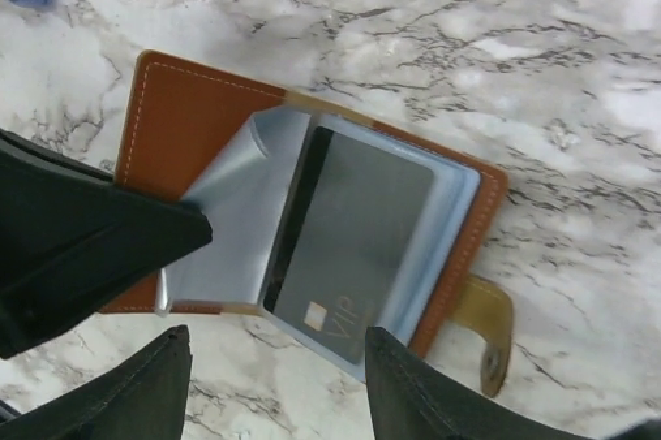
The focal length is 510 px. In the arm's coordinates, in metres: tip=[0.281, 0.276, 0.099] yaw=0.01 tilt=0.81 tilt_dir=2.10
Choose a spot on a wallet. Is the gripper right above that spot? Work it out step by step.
Wallet: pixel (189, 106)
Spot straight below the gripper: (359, 290)
Offset right in the image ~ -0.047 m
Offset up in the image ~ 0.071 m
Image right, in the arm's axes = (cos(yaw), sin(yaw)) = (cos(0.01), sin(0.01)) = (1.000, 0.010)
Image up, in the arm's axes = (-sin(yaw), cos(yaw)) = (-0.010, 1.000)
Move = offset right * image right + offset up * image up = -0.047 * (1.000, 0.010) + 0.071 * (-0.010, 1.000) = (-0.048, 0.071) m
Goal = tip + move = (0.281, 0.276) + (-0.048, 0.071) = (0.233, 0.347) m
Length of the move = sqrt((-0.048)**2 + 0.071**2) = 0.086 m
Lined up (within 0.02 m)? 0.086 >= 0.02, so no
